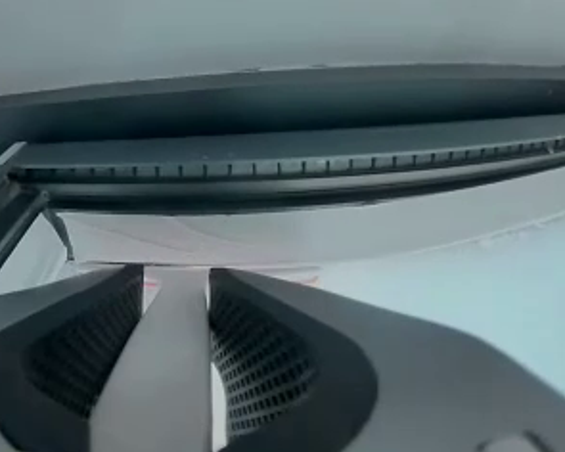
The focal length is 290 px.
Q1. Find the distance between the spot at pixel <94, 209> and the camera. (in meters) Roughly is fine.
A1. around 0.16 meters

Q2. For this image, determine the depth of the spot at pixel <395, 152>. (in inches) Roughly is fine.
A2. around 7 inches

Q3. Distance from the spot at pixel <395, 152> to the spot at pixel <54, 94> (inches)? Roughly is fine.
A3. around 10 inches

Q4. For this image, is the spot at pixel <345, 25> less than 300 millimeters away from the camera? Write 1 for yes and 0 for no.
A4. 1

